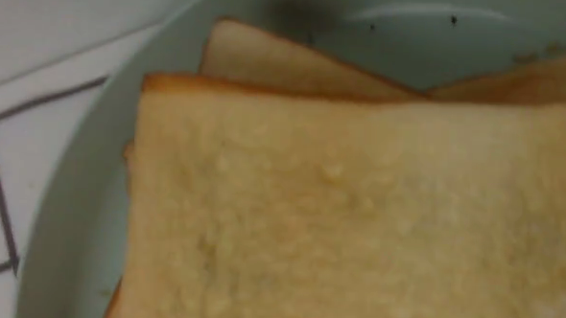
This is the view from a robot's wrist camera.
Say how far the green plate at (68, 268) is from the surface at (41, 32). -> About 64 millimeters, straight-line.
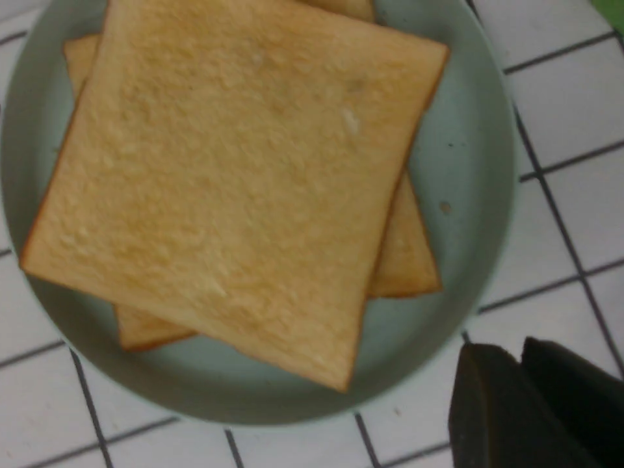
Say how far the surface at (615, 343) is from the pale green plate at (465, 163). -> About 89 millimeters, straight-line.
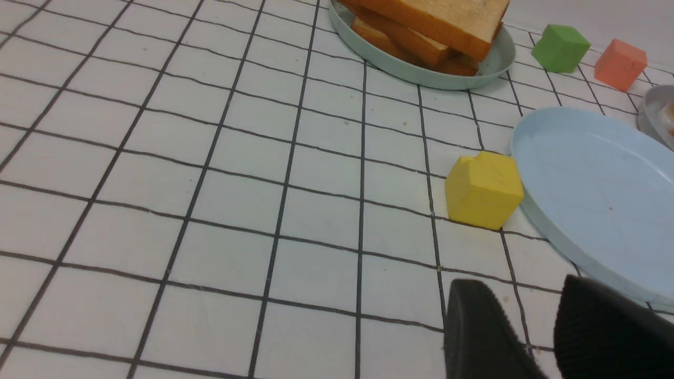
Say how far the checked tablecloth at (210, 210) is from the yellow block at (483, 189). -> About 166 millimeters, straight-line.
